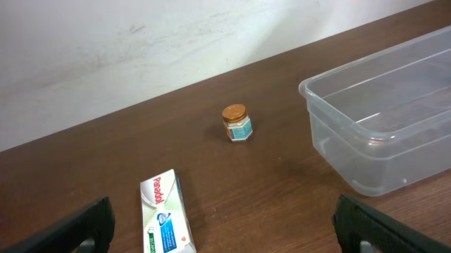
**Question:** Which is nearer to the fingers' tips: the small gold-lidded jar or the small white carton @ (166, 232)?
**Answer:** the small white carton

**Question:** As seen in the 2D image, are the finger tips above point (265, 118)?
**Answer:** no

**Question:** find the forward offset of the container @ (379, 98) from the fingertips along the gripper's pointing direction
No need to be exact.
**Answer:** 10 inches

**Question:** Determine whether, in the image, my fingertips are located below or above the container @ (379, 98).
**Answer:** below

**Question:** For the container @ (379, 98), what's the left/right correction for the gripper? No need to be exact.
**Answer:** right by 9 inches

